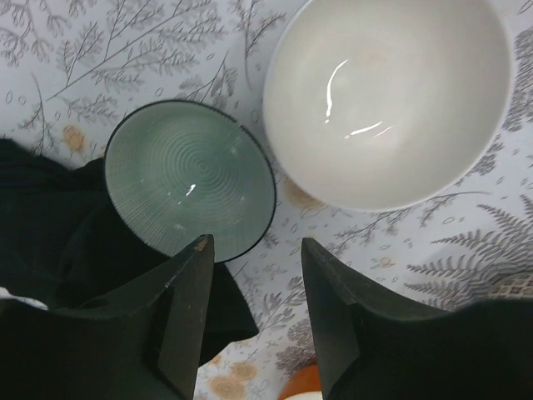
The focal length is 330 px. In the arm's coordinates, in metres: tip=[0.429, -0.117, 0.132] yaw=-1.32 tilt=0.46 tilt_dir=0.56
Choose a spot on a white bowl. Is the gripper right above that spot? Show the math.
White bowl: pixel (387, 92)
Going straight down, the gripper lands at: (280, 164)
Offset right in the image ~ 0.070 m
Offset up in the image ~ 0.055 m
Image right, in the arm's axes = (cos(yaw), sin(yaw)) = (cos(-1.32), sin(-1.32)) = (0.248, -0.969)
Image up, in the arm's axes = (-sin(yaw), cos(yaw)) = (0.969, 0.248)
Move = offset right * image right + offset up * image up = 0.070 * (0.248, -0.969) + 0.055 * (0.969, 0.248) = (0.071, -0.054) m
Goal = tip + move = (0.429, -0.117) + (0.071, -0.054) = (0.500, -0.171) m
Length of the move = sqrt(0.071**2 + (-0.054)**2) = 0.089 m
Lined up (within 0.02 m)? 0.089 >= 0.02, so no
